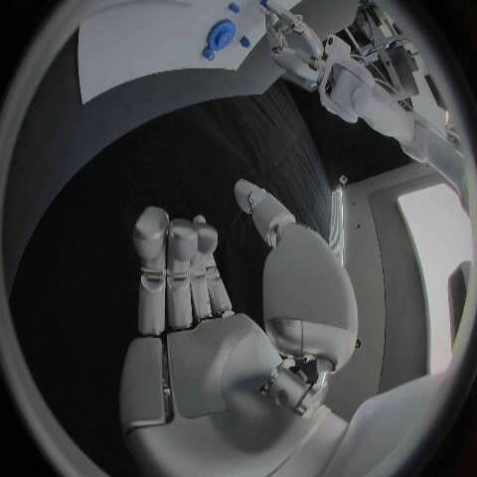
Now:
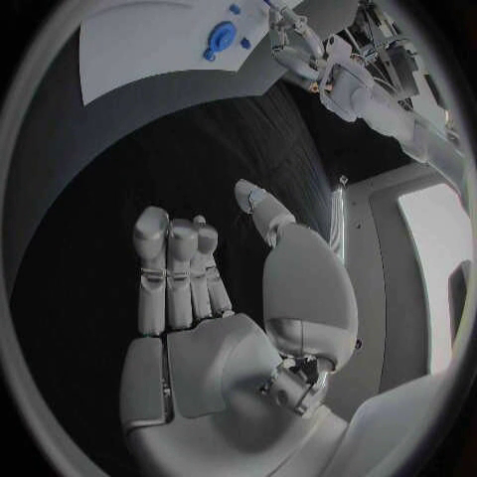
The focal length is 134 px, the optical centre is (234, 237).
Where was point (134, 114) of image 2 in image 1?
[133, 113]
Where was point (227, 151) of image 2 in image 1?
[226, 151]
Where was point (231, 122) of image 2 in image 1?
[230, 122]
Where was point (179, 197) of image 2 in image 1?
[178, 196]
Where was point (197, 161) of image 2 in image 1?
[196, 161]
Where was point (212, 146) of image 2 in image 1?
[211, 146]
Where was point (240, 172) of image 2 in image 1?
[240, 172]
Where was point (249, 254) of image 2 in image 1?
[249, 254]
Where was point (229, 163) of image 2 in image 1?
[228, 163]
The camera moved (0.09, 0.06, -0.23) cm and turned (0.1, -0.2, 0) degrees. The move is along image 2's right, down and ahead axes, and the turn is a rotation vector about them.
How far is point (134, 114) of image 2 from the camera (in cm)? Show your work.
In image 1: (133, 113)
Lens distortion: too large to triangulate
Depth ≈ 18.5 cm
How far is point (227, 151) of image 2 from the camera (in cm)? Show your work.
In image 1: (226, 151)
Lens distortion: too large to triangulate
Depth ≈ 75.6 cm
